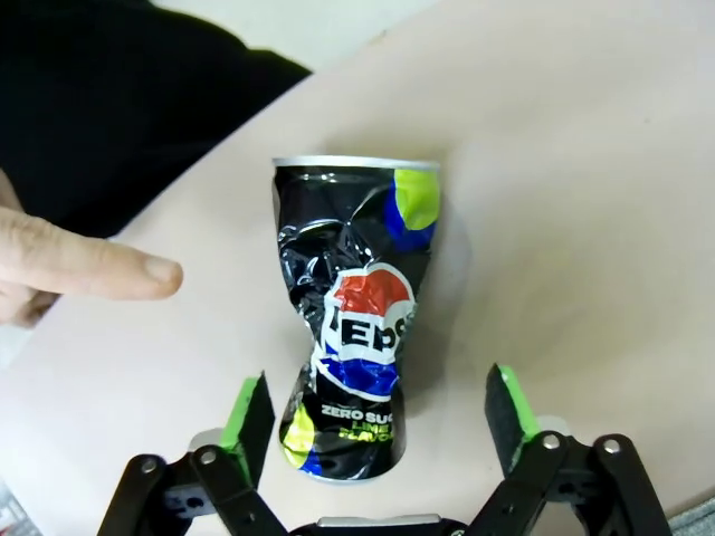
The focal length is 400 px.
**camera to pixel (96, 361) distance pls
In centimetres, please. Spell it out.**
Twenty-four centimetres.

**Looking at this photo, what's the depth of pixel (13, 403) (centimetres)? Spell it out.**
Thirty-four centimetres.

**Is pixel (355, 271) located more distant from the camera compared to pixel (63, 365)? Reply YES or NO.**
NO.

**For this image, determine the depth of pixel (296, 453). In centimetres, please. Spell it out.**
Thirteen centimetres.

**Compute the depth of pixel (476, 123) in camera coordinates. In centimetres, please. Spell it out.**
Thirteen centimetres.

